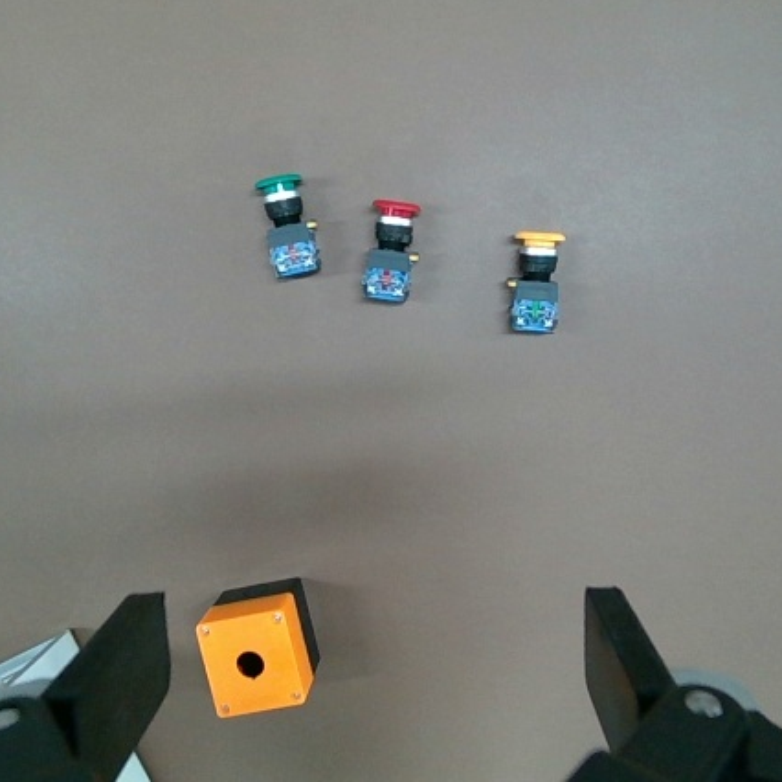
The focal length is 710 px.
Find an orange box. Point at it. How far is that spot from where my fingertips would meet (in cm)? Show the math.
Where the fingertips would meet: pixel (376, 603), depth ≈ 16.4 cm
Orange box: pixel (257, 639), depth ≈ 54.7 cm
Forward = object depth - fingertip depth = 54.7 - 16.4 = 38.3 cm
Right of the fingertips ≈ -11.7 cm
Down from the fingertips ≈ 16.9 cm
Straight-line distance = √(forward² + right² + down²) = √(38.3² + (-11.7)² + 16.9²) = 43.5 cm
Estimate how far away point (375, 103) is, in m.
0.565
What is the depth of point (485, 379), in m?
0.583
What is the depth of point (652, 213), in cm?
56.3
